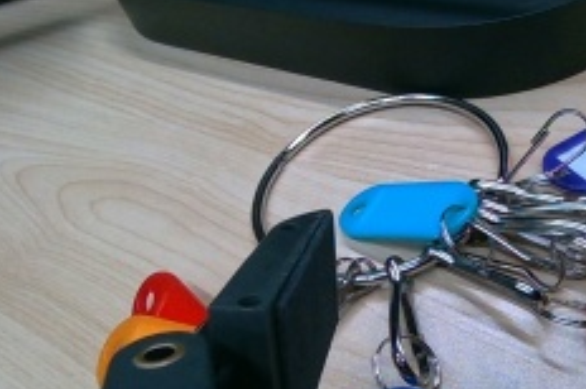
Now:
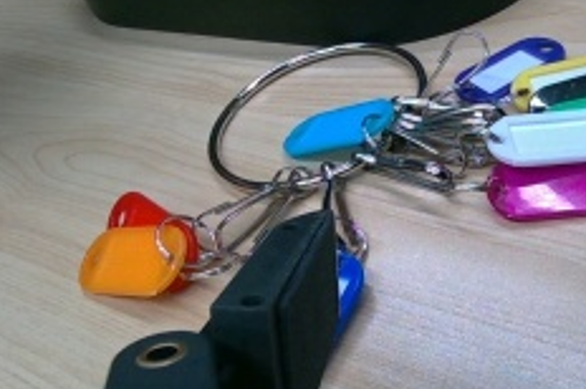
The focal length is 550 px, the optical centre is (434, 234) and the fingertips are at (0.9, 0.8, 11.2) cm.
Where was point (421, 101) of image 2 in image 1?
[506, 187]
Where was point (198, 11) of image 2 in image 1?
[246, 38]
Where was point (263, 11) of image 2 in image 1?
[321, 47]
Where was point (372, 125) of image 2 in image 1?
[452, 219]
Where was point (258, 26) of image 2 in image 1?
[313, 61]
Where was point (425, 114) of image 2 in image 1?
[511, 203]
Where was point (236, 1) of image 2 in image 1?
[290, 33]
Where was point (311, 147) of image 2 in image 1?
[374, 230]
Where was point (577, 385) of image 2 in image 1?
out of view
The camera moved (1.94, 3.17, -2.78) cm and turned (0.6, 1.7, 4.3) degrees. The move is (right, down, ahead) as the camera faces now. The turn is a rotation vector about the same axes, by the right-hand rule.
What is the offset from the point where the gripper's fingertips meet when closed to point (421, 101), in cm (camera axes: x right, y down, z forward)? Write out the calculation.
Same point in image 1: (506, 187)
Lens distortion: small
Without the rotation = (506, 187) rotated by (-0.6, -1.7, -4.3) degrees = (486, 188)
Shift in y = 188 − 101 = 87 px
Pixels from centre = 188 − 234 = -46 px
Depth = (focal length × move down − pixels from centre × move ahead) ÷ shift = (550 × 3.17 − (-46) × (-2.78)) ÷ 87 = (1743.5 − 127.88) ÷ 87 = 1615.62 ÷ 87 = 18.6 cm
Right of the camera = (x − centre x) × depth ÷ focal length = (421 − 434) × 18.6 ÷ 550 = -0.4 cm
Down from the camera = (y − centre y) × depth ÷ focal length = (101 − 234) × 18.6 ÷ 550 = -4.5 cm
Offset = (right, down, depth) − fingertips = (-0.4, -4.5, 18.6) − (0.9, 0.8, 11.2) = (-1.3, -5.3, 7.4) cm
If I closed now, would that point be between the fingertips? no
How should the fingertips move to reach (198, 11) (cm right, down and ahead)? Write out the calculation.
Same point in image 1: (246, 38)
Lens distortion: small
Without the rotation = (246, 38) rotated by (-0.6, -1.7, -4.3) degrees = (214, 58)
Shift in y = 58 − 11 = 47 px
Pixels from centre = 58 − 234 = -176 px
Depth = (focal length × move down − pixels from centre × move ahead) ÷ shift = (550 × 3.17 − (-176) × (-2.78)) ÷ 47 = (1743.5 − 489.28) ÷ 47 = 1254.22 ÷ 47 = 26.7 cm
Right of the camera = (x − centre x) × depth ÷ focal length = (198 − 434) × 26.7 ÷ 550 = -11.5 cm
Down from the camera = (y − centre y) × depth ÷ focal length = (11 − 234) × 26.7 ÷ 550 = -10.8 cm
Offset = (right, down, depth) − fingertips = (-11.5, -10.8, 26.7) − (0.9, 0.8, 11.2) = (-12.4, -11.6, 15.5) cm
If I closed now, would that point be between the fingertips? no
